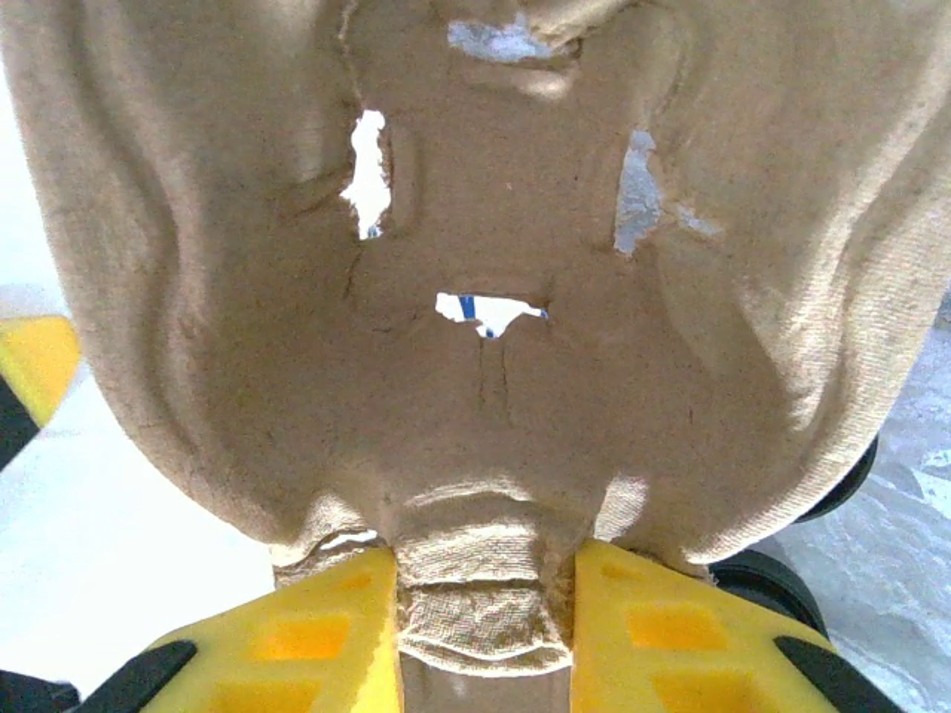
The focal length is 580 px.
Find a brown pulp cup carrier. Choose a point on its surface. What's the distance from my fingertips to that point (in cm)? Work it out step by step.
Where the fingertips would meet: at (484, 576), depth ≈ 9.3 cm
Brown pulp cup carrier: at (491, 223), depth ≈ 10.9 cm
Ahead = object depth - fingertip depth = 10.9 - 9.3 = 1.6 cm
Right of the fingertips ≈ 0.1 cm
Down from the fingertips ≈ -6.1 cm
Straight-line distance = √(ahead² + right² + down²) = √(1.6² + 0.1² + (-6.1)²) = 6.3 cm
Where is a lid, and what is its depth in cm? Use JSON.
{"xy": [773, 584], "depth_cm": 31.4}
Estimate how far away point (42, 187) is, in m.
0.061
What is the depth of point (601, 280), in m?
0.107
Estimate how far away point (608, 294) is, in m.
0.105
